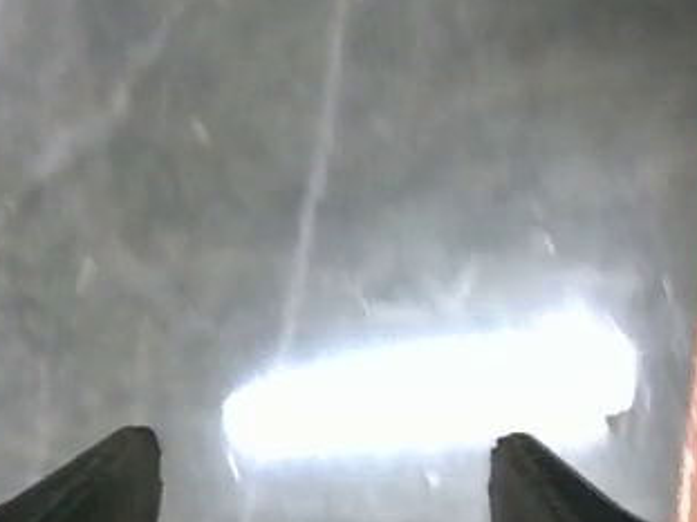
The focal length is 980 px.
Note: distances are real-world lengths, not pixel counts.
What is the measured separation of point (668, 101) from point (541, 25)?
0.03 m

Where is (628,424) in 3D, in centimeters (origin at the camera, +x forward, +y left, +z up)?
(22.7, -6.6, -3.9)

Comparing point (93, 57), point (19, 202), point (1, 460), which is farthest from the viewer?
point (1, 460)

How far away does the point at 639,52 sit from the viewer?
0.675 ft

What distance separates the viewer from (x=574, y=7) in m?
0.21

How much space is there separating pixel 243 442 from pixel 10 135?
0.11 metres

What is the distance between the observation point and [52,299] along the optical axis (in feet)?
0.94

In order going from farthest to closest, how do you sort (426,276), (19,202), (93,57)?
(19,202), (93,57), (426,276)

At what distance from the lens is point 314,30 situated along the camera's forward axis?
0.23 meters

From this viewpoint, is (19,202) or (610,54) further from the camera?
(19,202)

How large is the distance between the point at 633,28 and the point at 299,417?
0.13m

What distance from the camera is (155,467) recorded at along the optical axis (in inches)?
5.78

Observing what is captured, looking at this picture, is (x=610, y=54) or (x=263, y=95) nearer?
(x=610, y=54)

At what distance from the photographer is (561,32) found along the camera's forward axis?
211 mm

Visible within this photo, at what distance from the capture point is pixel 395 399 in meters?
0.25

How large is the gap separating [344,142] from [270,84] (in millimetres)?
23

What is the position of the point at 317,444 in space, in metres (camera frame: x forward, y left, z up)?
(0.264, 0.009, -0.050)

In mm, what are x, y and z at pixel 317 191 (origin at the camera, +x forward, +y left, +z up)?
(244, 8, 17)

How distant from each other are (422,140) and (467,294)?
0.04 metres

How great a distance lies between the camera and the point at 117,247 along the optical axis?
0.894 feet

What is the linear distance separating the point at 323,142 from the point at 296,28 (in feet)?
0.09

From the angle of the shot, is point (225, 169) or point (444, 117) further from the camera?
point (225, 169)

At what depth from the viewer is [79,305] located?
0.28 metres
